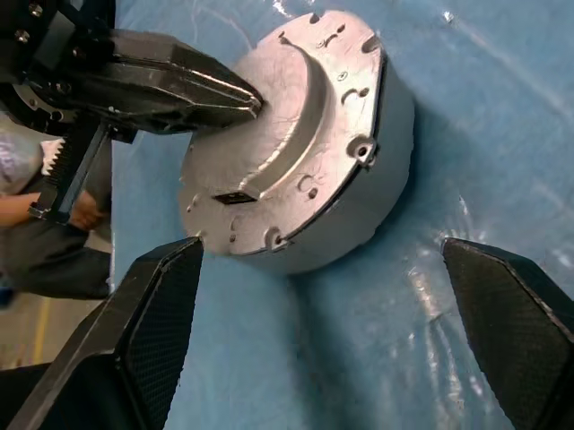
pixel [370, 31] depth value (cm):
10.7
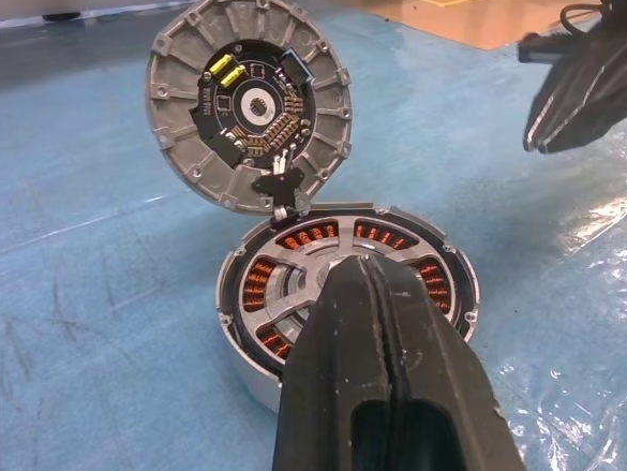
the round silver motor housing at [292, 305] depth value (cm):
15.3
